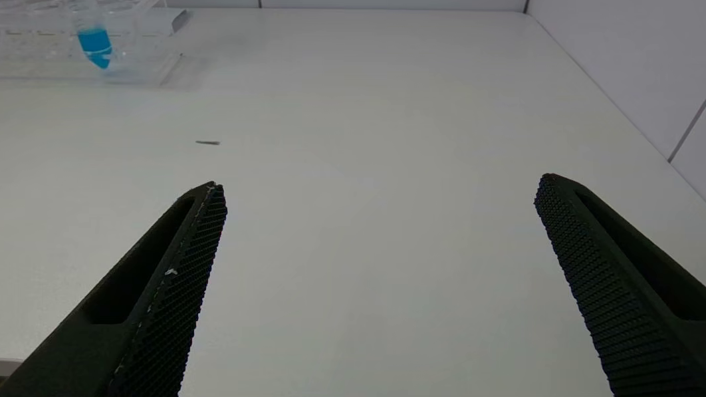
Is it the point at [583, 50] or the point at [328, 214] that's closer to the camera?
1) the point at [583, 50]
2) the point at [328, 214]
2)
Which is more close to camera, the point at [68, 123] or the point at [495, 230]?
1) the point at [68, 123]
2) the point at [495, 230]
2)
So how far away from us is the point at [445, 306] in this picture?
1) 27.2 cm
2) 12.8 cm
1)
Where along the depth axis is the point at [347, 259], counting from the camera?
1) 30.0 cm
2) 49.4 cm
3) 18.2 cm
1)
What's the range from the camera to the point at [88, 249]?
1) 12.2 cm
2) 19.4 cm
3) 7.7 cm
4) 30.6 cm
4)
